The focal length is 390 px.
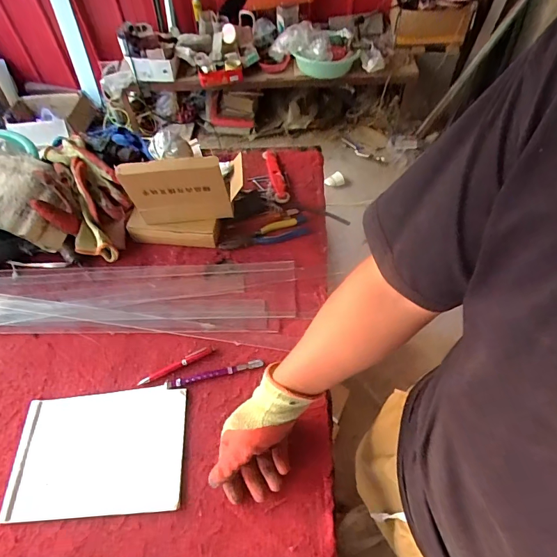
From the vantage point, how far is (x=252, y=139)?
2625 millimetres

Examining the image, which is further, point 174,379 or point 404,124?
point 404,124

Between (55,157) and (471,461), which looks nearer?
(471,461)

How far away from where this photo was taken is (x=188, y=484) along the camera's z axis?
1.919 feet

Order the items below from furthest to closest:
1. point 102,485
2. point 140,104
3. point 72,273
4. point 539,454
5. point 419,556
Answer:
point 140,104
point 72,273
point 102,485
point 419,556
point 539,454

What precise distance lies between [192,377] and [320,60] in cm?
205.2

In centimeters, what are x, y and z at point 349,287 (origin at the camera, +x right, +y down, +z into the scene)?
(8.2, 1.0, 44.7)

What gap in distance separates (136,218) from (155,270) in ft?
0.403

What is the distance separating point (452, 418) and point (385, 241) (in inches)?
6.91

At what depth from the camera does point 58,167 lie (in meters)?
0.852

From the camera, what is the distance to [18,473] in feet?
1.996

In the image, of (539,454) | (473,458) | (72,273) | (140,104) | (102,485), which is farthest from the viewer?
(140,104)

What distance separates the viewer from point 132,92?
243.7 centimetres

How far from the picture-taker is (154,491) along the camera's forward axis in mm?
578

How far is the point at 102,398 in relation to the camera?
2.191ft

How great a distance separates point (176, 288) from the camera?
0.773m

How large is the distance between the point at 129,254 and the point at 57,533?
51.4 centimetres

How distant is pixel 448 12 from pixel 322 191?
209.6 centimetres

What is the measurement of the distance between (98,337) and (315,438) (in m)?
0.438

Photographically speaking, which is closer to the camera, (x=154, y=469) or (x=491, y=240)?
(x=491, y=240)

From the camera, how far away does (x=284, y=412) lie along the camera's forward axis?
53.6cm

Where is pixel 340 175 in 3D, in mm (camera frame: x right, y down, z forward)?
(348, -580, 2204)

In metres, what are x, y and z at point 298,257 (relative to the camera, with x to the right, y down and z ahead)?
(0.041, -0.042, 0.807)
